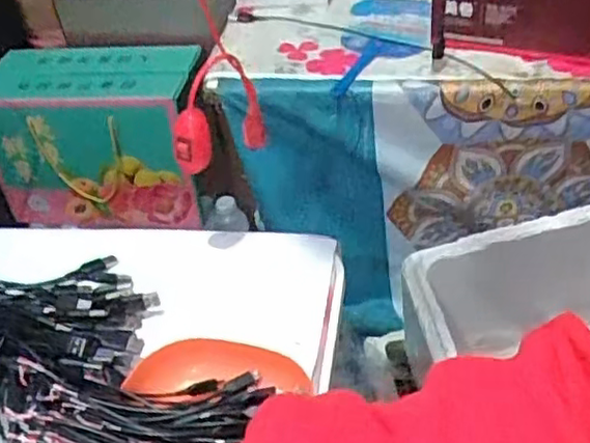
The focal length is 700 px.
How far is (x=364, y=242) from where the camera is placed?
3.216ft

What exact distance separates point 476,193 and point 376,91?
209mm

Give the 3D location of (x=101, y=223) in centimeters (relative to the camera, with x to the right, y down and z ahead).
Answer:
(-31.2, 0.3, 111.5)

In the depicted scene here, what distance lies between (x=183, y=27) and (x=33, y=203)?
0.367 m

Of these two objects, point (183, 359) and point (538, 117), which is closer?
point (183, 359)

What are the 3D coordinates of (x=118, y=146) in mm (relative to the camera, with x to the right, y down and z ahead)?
(-252, -107, 991)

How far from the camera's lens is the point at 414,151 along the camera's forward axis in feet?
2.787

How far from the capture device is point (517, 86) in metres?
0.773

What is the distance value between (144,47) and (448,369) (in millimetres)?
807

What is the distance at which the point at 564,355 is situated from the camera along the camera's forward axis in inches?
14.20

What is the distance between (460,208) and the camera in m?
0.916

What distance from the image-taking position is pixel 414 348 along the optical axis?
961mm

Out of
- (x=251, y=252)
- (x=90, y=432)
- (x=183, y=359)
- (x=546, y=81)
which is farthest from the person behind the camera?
(x=546, y=81)

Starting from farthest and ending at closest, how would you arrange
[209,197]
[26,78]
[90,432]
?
[209,197], [26,78], [90,432]

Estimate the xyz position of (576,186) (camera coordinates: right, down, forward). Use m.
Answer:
(0.358, -0.045, 0.894)

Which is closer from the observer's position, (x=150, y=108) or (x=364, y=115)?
(x=364, y=115)

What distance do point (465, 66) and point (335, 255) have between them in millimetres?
324

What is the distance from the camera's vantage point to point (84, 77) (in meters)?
0.986

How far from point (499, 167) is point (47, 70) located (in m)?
0.646

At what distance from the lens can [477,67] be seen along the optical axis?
79.4 cm

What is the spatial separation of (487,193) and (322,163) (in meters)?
0.215

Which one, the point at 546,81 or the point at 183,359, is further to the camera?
the point at 546,81

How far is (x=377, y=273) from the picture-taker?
3.295 ft
